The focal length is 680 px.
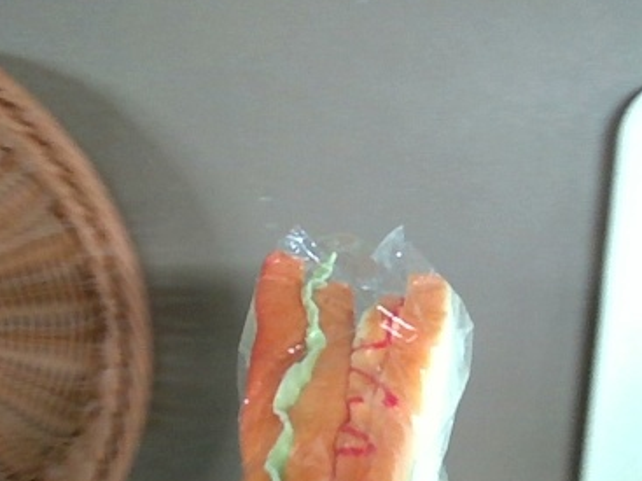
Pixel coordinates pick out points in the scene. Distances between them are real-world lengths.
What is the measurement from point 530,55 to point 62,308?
0.270 metres

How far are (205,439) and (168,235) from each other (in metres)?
0.112

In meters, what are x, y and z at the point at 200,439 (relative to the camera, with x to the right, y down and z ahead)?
(-0.065, 0.109, 0.370)

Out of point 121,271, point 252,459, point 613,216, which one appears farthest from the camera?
point 613,216

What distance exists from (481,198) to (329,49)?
10.8 centimetres

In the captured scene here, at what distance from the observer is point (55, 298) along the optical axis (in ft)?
1.159

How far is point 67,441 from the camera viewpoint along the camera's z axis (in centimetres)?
35.8

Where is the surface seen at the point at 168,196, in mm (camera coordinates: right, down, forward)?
(-78, -22, 362)

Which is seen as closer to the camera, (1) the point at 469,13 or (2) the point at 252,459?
(2) the point at 252,459

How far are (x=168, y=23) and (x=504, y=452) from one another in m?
0.286

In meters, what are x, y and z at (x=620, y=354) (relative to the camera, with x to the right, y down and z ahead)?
(0.160, 0.061, 0.347)

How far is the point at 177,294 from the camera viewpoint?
0.365 meters

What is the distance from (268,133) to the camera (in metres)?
0.357

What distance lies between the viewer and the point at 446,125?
1.148 feet

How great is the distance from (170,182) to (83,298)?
2.88 inches

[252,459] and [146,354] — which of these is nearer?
[252,459]

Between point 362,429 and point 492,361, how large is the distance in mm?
247

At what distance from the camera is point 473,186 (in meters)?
0.351

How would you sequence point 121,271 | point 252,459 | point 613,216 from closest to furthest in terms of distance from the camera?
point 252,459, point 121,271, point 613,216

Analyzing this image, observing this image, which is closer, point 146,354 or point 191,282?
point 146,354

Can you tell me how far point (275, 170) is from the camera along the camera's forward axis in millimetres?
358

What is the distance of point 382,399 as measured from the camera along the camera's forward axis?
13.3 centimetres

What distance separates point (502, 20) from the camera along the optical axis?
344 millimetres
